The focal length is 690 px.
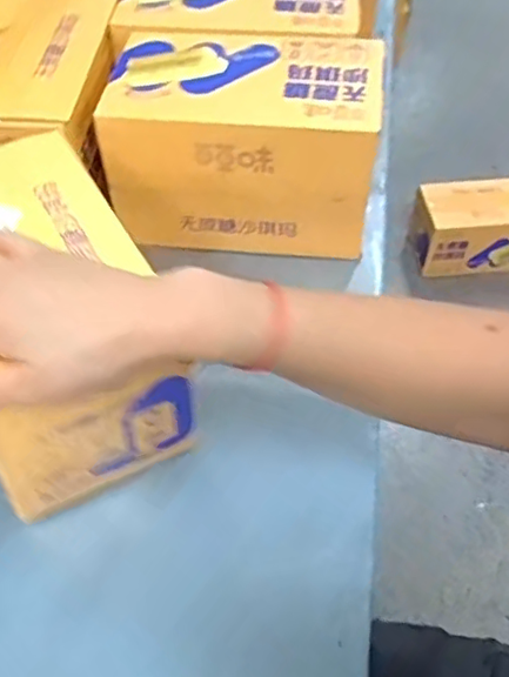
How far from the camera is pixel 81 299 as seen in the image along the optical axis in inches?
13.84

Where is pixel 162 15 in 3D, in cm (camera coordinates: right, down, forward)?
(-7.9, -27.6, 60.6)

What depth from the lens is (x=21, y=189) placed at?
18.33 inches

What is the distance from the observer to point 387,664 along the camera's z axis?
47.7 centimetres

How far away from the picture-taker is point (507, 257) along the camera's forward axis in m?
1.363

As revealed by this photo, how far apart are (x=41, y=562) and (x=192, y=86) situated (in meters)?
0.368

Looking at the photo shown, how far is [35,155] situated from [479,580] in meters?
0.853

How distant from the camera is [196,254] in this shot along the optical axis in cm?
61.3

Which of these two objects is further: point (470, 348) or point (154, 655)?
point (154, 655)

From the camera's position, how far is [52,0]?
2.060 ft

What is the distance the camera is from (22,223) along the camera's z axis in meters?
0.443

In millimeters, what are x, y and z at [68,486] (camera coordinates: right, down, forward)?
(-122, 97, 445)

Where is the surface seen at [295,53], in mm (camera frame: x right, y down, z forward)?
(33, -232, 575)

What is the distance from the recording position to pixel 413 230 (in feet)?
4.564

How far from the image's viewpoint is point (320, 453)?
0.486 meters

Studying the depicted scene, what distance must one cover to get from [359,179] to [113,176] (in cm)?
19.6

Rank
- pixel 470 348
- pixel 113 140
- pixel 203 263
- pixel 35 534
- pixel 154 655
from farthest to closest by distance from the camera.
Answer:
1. pixel 203 263
2. pixel 113 140
3. pixel 35 534
4. pixel 154 655
5. pixel 470 348

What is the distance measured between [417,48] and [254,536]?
1655 millimetres

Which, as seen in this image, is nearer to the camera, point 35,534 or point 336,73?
point 35,534

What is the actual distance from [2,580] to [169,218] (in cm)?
31.4

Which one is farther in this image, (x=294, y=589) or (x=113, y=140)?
(x=113, y=140)

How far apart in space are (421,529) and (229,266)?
2.004ft

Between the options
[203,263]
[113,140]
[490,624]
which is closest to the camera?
[113,140]
